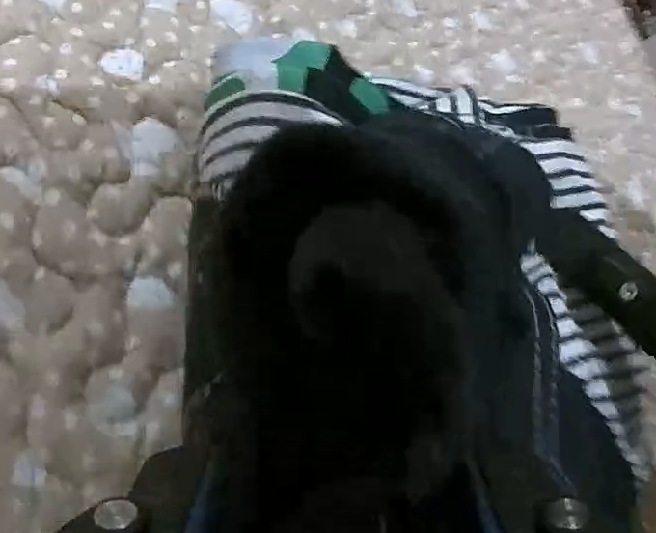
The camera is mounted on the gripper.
the point at column 282, row 18 camera distance (centimetres)	19.4
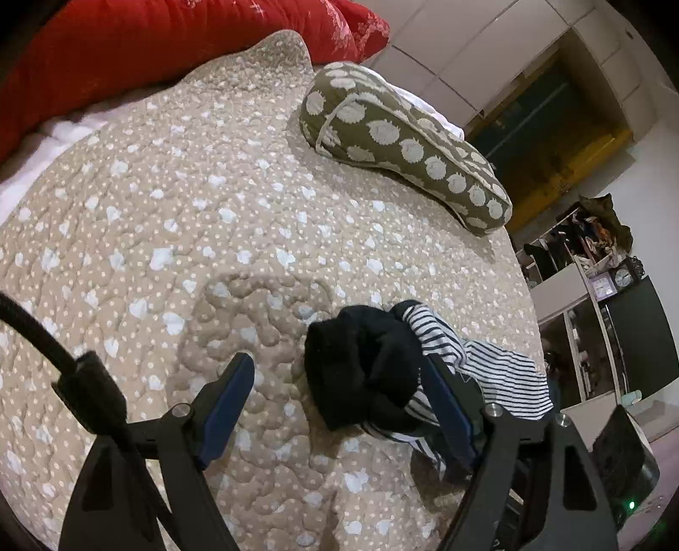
the point at column 523, row 244 camera distance (centimetres)	201.8
